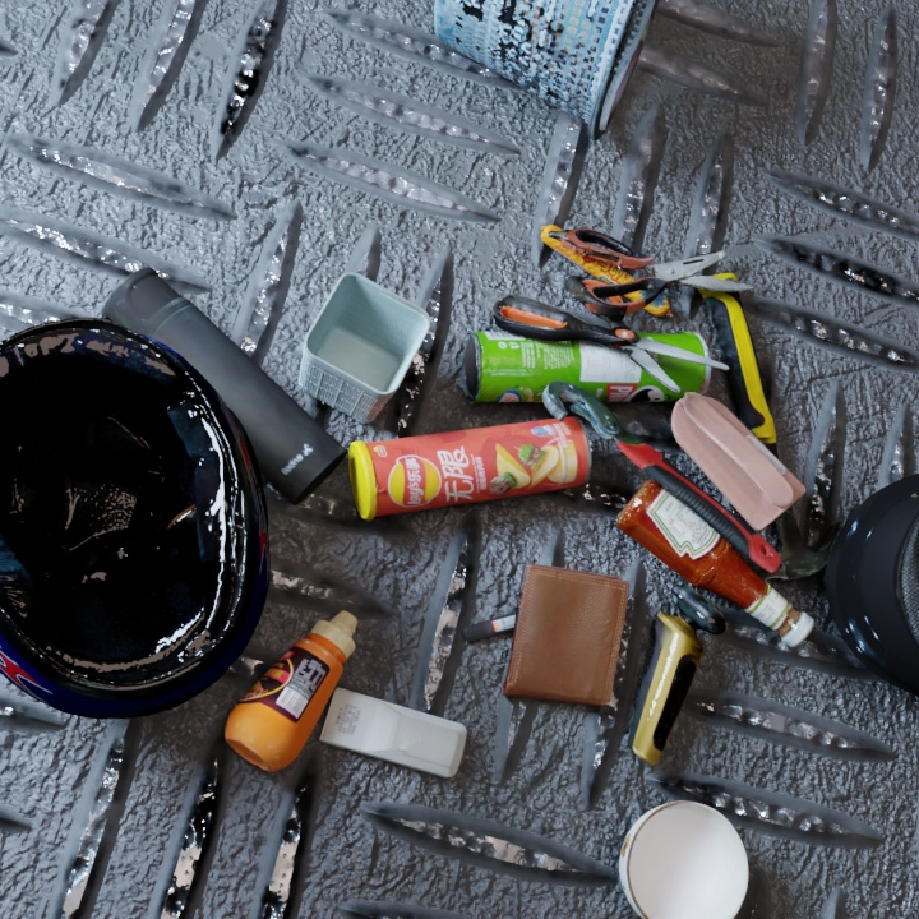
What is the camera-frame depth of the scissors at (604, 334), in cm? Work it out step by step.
Edges: (508, 296), (723, 370)
Real span parallel to the image plane ≈ 21.5 cm
Apparent span = sqrt((723 - 508)^2 + (370 - 296)^2) = 227 px
Focal length ≈ 1170 px
Distance from the camera = focal length * real span / apparent span = 1170 * 21.5 / 227 = 110.8 cm
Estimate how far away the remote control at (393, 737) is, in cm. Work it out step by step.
Edges: (326, 713), (462, 753)
Real span parallel to the image plane ≈ 12.4 cm
Apparent span = sqrt((462 - 326)^2 + (753 - 713)^2) = 142 px
Distance from the camera = focal length * real span / apparent span = 1170 * 12.4 / 142 = 102.2 cm
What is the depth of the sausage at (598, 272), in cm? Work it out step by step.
Edges: (539, 228), (671, 313)
Real span parallel to the image plane ≈ 16.0 cm
Apparent span = sqrt((671 - 539)^2 + (313 - 228)^2) = 157 px
Distance from the camera = focal length * real span / apparent span = 1170 * 16.0 / 157 = 119.2 cm
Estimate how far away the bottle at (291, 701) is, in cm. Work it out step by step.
Edges: (357, 621), (239, 755)
Real span parallel to the image plane ≈ 15.2 cm
Apparent span = sqrt((357 - 239)^2 + (755 - 621)^2) = 179 px
Distance from the camera = focal length * real span / apparent span = 1170 * 15.2 / 179 = 99.4 cm
